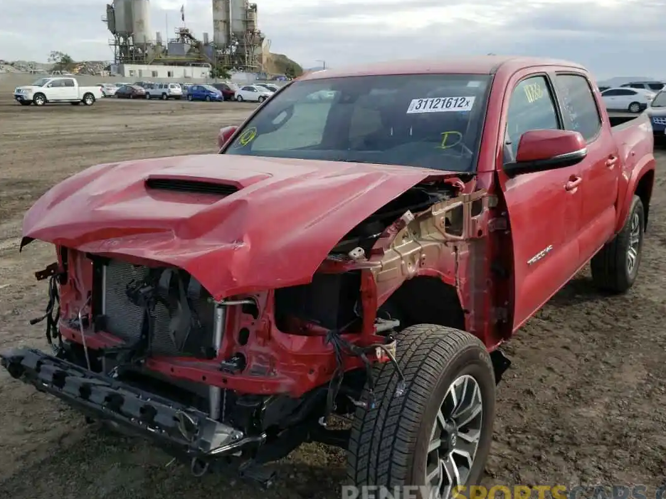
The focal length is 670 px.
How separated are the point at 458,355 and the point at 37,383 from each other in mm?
1718

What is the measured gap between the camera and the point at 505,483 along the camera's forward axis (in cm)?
312

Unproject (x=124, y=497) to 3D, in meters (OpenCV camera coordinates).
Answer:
(-0.92, 1.10, 3.03)

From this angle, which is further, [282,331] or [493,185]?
[493,185]

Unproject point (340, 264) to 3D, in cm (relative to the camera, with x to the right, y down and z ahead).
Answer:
(3, 5, 243)

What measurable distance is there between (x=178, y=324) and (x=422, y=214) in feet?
3.53

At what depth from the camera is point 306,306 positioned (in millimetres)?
2650

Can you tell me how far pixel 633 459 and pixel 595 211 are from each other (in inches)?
71.6

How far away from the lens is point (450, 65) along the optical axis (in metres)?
3.93

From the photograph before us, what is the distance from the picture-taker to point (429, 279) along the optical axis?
2973 millimetres

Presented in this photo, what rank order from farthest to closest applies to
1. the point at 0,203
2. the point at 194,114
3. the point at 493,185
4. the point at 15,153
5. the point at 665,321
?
the point at 194,114
the point at 15,153
the point at 0,203
the point at 665,321
the point at 493,185

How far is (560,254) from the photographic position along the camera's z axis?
13.0ft

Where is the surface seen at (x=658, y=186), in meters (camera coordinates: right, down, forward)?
(5.79, -1.12, 11.76)

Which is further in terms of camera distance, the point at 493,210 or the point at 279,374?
the point at 493,210

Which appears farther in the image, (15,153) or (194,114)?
(194,114)

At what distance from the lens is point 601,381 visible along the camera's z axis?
163 inches

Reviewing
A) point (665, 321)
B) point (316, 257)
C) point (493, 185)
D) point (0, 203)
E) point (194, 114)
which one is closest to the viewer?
point (316, 257)

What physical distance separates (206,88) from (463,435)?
5410 centimetres

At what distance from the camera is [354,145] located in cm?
368

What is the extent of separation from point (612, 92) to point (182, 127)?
68.9 ft

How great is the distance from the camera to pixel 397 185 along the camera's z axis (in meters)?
2.67

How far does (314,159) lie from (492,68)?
3.77 ft

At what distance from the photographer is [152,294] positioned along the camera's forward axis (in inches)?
104
